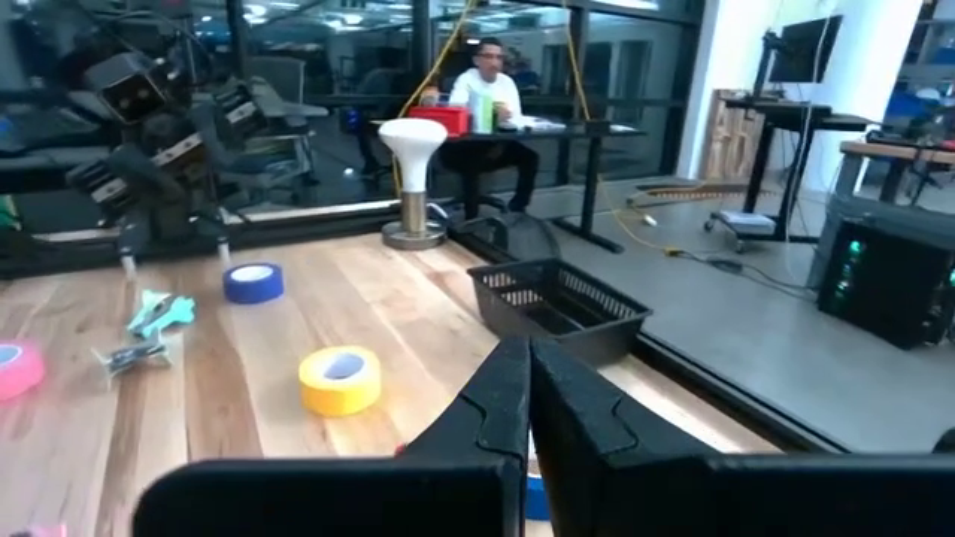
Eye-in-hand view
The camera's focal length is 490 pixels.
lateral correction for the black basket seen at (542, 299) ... right
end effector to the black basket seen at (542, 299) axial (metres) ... 0.40
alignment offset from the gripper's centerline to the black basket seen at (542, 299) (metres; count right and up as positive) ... 0.05, -0.16
